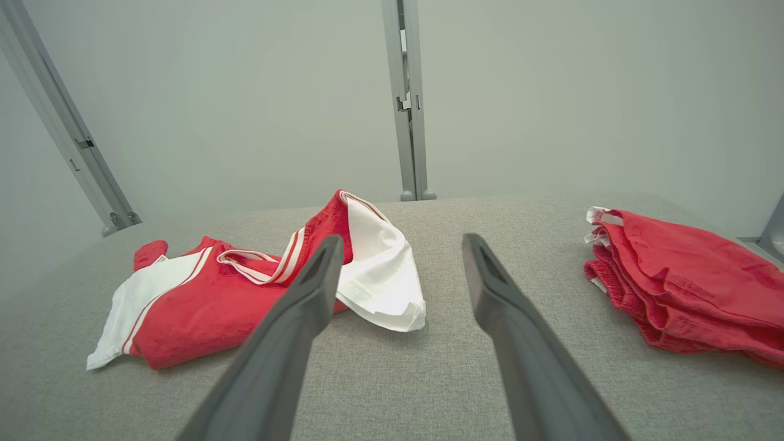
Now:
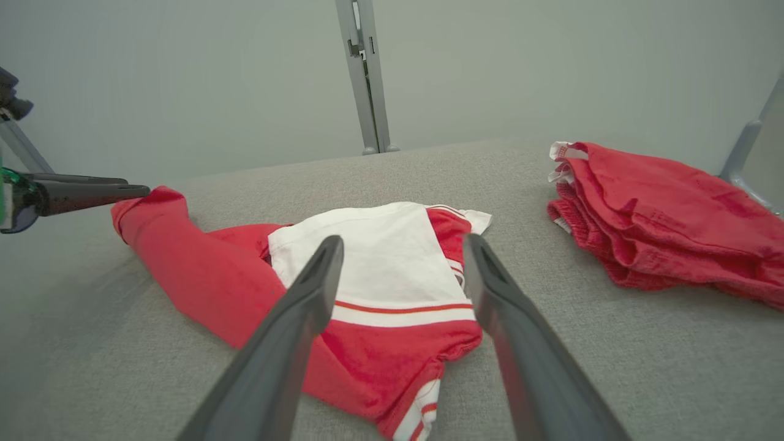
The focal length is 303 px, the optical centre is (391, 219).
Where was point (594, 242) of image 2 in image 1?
[629, 304]
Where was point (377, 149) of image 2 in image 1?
[415, 194]
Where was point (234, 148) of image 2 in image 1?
[284, 184]
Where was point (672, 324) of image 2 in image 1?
[703, 387]
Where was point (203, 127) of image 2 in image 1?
[260, 164]
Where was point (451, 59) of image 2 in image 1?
[490, 116]
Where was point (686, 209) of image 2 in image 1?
[716, 278]
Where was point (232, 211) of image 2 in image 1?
hidden
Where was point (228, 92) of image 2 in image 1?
[285, 135]
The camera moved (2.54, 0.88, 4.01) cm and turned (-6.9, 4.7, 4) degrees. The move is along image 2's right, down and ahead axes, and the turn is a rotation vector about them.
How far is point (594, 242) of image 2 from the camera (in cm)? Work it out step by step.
Same point in image 1: (629, 304)
Lens distortion: small
Without the rotation = (629, 304) rotated by (6.9, -4.7, -4) degrees = (590, 248)
Disparity in y = 248 - 242 = 6 px, too small to triangulate
Estimated depth ≈ 22.8 cm
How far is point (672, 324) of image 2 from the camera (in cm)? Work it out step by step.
Same point in image 1: (703, 387)
Lens distortion: too large to triangulate
Estimated depth ≈ 19.9 cm
